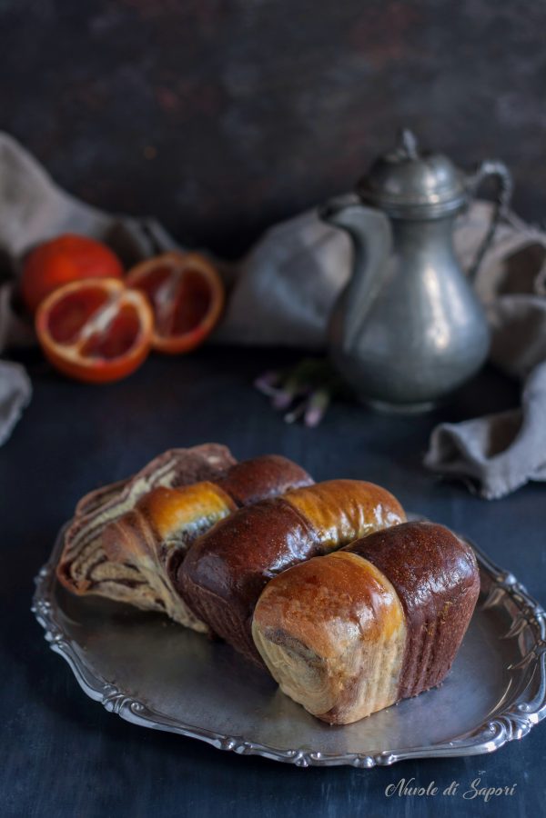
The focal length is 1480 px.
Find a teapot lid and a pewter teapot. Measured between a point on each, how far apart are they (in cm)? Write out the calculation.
Teapot lid: pixel (413, 183), depth ≈ 97.0 cm
Pewter teapot: pixel (410, 281), depth ≈ 99.9 cm
Difference in the image plane ≈ 6.2 cm
Depth difference = 99.9 - 97.0 = 2.9 cm
Straight-line distance = √(difference in the image plane² + depth difference²) = √(6.2² + 2.9²) = 6.8 cm
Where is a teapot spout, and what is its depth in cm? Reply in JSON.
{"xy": [363, 264], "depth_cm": 100.0}
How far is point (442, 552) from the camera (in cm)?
75.9
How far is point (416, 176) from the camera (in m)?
0.970
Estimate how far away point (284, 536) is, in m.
0.771
